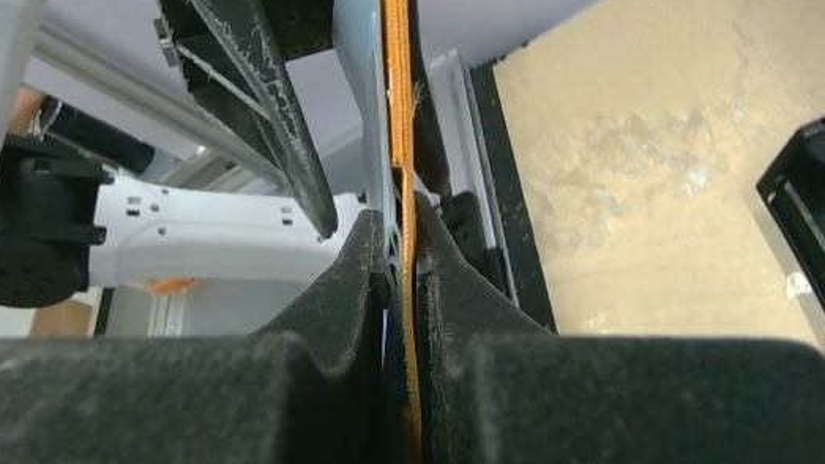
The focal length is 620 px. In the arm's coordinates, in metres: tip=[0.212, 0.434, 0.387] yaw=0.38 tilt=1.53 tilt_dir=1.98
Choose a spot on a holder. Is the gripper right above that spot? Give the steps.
Holder: pixel (393, 5)
Going straight down, the gripper lands at: (774, 451)
Offset right in the image ≈ 0.030 m, ignoring height (the point only appears left of the landing spot because of the viewpoint)
Offset up in the image ≈ 0.018 m
Image right, in the arm's axes = (cos(yaw), sin(yaw)) = (cos(0.38), sin(0.38)) = (0.929, 0.371)
Image up, in the arm's axes = (-sin(yaw), cos(yaw)) = (-0.371, 0.929)
Move = offset right × image right + offset up × image up = 0.030 × (0.929, 0.371) + 0.018 × (-0.371, 0.929) = (0.021, 0.028) m
Target = tip + move = (0.212, 0.434) + (0.021, 0.028) = (0.233, 0.462) m
Length of the move = √(0.021² + 0.028²) = 0.035 m
Lined up (within 0.02 m)? 0.035 ≥ 0.02, so no
